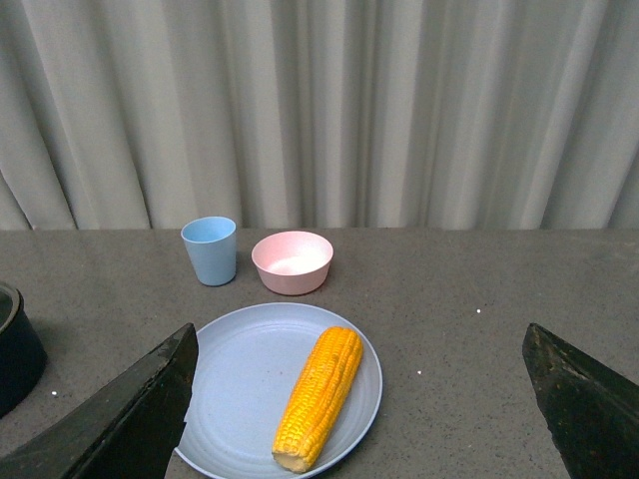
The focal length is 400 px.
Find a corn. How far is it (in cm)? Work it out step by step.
Location: (319, 395)
Opposite edges: (293, 387), (342, 409)
Span in pixels = sqrt((342 - 293)^2 + (409 - 387)^2) = 54 px
True span: about 4.9 cm
Depth = focal length * true span / span in pixels = 400 * 4.9 / 54 = 36.3 cm
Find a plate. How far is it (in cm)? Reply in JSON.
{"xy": [239, 379], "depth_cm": 42.9}
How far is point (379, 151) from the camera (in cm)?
69.5
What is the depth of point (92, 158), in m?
0.659
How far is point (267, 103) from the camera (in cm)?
63.6
